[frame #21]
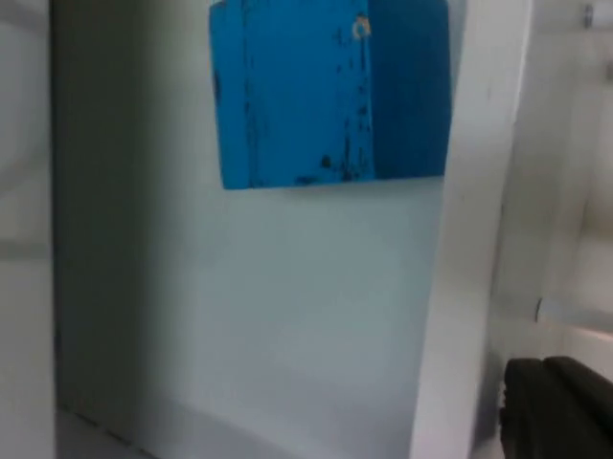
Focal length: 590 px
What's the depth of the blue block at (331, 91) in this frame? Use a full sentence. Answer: Looking through the camera, the blue block at (331, 91) is about 15 cm away.
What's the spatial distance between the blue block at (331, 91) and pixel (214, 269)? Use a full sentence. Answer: Measured point to point, the blue block at (331, 91) and pixel (214, 269) are 12 cm apart.
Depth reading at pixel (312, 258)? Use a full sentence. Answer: The camera sees pixel (312, 258) at a depth of 22 cm.
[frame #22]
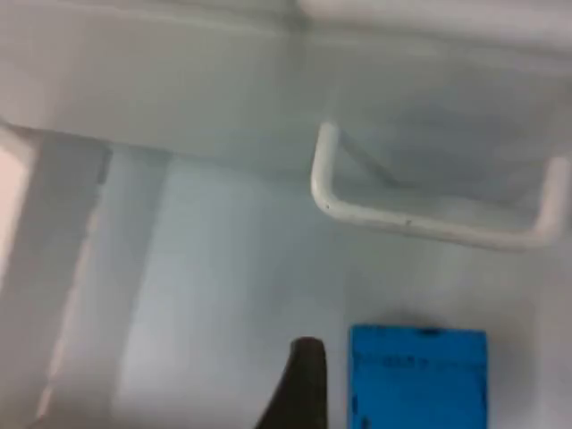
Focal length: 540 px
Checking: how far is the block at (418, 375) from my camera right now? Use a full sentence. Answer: The estimated depth of the block at (418, 375) from the camera is 20 cm.
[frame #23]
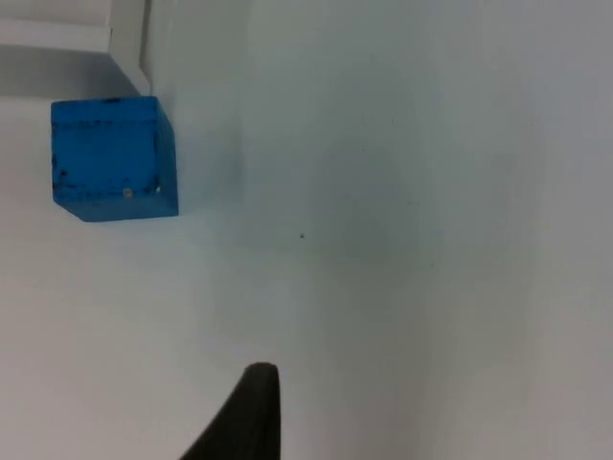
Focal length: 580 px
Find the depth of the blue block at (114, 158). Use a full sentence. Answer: As far as I can tell, the blue block at (114, 158) is 28 cm from the camera.
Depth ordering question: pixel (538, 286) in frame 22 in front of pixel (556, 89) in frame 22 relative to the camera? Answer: no
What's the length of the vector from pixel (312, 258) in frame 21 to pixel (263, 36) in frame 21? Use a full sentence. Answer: The distance from pixel (312, 258) in frame 21 to pixel (263, 36) in frame 21 is 9 cm.
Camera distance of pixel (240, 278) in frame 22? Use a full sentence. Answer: Pixel (240, 278) in frame 22 appears at a camera distance of 27 cm.
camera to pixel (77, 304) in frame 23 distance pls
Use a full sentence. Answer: The estimated depth of pixel (77, 304) in frame 23 from the camera is 31 cm.
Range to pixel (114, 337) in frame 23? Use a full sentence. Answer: The range from the camera to pixel (114, 337) in frame 23 is 31 cm.
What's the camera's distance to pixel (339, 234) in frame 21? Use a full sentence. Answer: Pixel (339, 234) in frame 21 appears at a camera distance of 21 cm.
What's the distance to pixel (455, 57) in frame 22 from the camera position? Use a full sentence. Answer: The z-distance from the camera to pixel (455, 57) in frame 22 is 12 cm.
